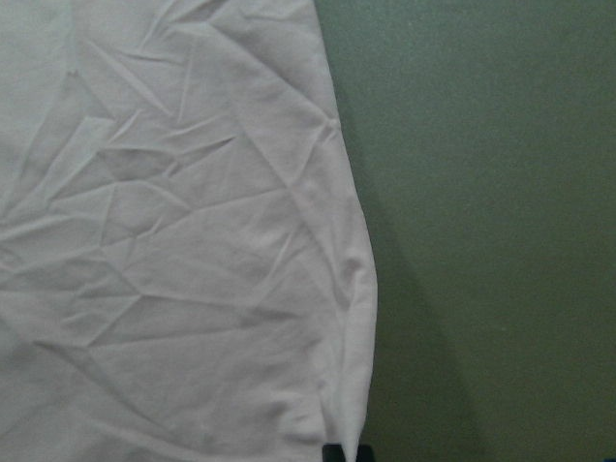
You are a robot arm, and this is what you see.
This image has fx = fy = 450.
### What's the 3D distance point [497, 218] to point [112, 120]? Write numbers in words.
Sixteen centimetres.

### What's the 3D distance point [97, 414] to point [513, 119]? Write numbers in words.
Nineteen centimetres.

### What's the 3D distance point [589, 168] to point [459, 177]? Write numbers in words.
Five centimetres.

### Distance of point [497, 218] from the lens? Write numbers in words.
Seventeen centimetres.

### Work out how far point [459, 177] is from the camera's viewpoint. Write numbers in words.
Seventeen centimetres.

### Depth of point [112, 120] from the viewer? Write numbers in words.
Eighteen centimetres.

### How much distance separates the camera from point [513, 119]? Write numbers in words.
Seventeen centimetres.

